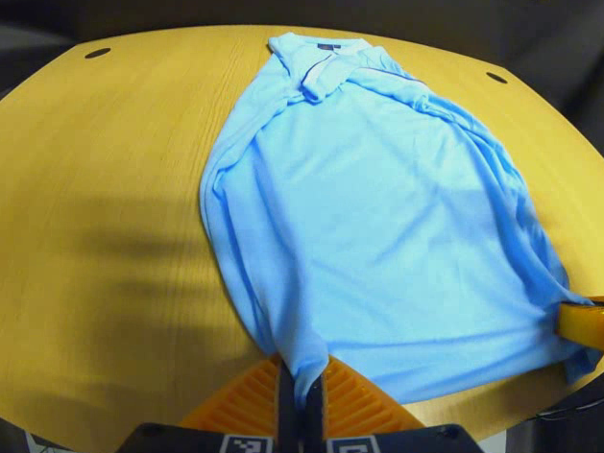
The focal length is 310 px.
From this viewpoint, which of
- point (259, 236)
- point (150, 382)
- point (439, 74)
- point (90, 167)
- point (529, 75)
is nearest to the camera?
point (150, 382)

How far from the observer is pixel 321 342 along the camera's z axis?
0.470 ft

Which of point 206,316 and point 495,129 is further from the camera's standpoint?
point 495,129

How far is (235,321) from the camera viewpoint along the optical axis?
168mm

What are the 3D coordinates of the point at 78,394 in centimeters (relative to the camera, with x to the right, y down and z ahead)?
(-13.5, 11.6, 12.0)

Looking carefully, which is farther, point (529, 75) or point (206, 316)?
point (529, 75)

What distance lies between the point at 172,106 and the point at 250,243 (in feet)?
0.74

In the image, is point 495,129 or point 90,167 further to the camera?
point 495,129

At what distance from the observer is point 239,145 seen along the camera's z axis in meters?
0.25

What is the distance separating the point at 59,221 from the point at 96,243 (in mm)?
52

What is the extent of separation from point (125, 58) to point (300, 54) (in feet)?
1.01

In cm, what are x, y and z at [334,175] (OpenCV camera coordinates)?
(2.7, -4.7, 24.5)

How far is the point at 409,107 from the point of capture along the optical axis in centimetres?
32.8

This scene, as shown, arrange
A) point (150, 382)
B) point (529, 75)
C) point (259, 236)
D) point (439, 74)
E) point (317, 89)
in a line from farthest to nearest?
point (529, 75) > point (439, 74) > point (317, 89) > point (259, 236) > point (150, 382)

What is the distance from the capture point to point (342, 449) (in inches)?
2.49

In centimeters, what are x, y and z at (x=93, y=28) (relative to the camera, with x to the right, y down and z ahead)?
(-47.0, -50.2, 42.3)

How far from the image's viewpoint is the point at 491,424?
131 millimetres

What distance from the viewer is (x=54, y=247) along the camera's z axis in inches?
7.04

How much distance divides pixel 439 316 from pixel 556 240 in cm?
18.5

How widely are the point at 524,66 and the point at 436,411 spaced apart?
0.91 metres

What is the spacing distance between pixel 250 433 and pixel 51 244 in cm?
21.3

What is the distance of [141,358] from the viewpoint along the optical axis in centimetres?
14.5

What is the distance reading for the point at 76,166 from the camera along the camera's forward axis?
23.0cm
